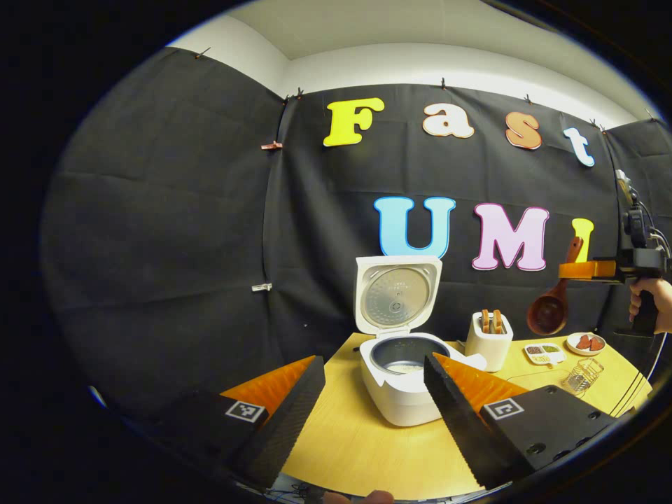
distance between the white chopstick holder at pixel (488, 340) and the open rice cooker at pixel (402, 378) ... 34.3cm
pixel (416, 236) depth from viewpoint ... 85.8cm
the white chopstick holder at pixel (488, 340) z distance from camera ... 48.4cm
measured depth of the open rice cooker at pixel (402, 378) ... 34.5cm
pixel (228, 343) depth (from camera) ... 75.7cm
